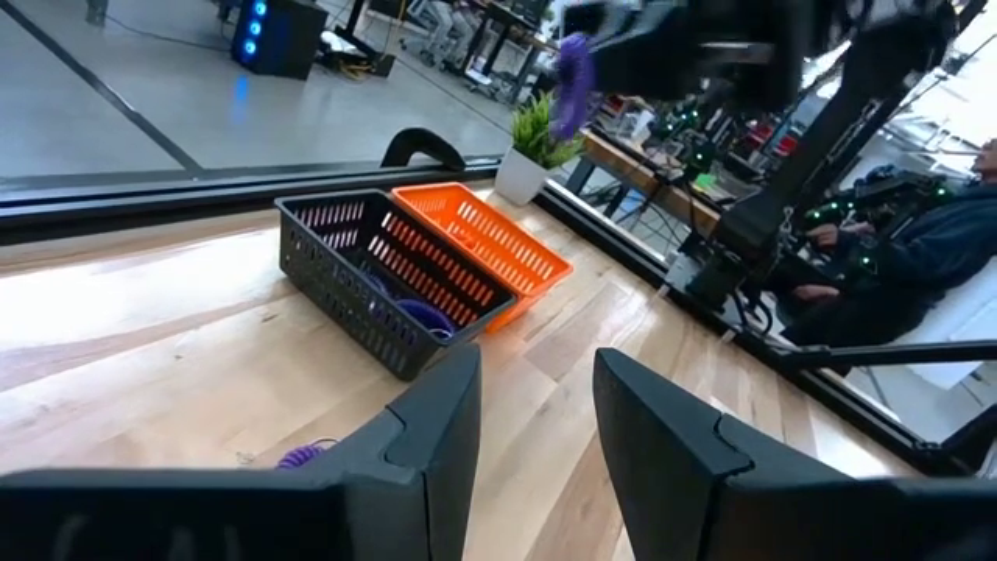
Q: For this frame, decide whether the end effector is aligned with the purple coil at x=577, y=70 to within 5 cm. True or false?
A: false
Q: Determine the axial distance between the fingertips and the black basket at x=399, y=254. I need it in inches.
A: 12.3 in
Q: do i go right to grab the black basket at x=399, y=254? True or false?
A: false
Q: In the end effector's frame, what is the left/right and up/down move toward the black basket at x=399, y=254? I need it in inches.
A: left: 3.9 in, down: 2.6 in
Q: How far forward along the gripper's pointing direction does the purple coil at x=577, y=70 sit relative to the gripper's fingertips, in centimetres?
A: 22.9 cm
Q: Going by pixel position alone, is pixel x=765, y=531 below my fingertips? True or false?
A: true
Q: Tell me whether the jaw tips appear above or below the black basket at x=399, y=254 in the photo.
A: below
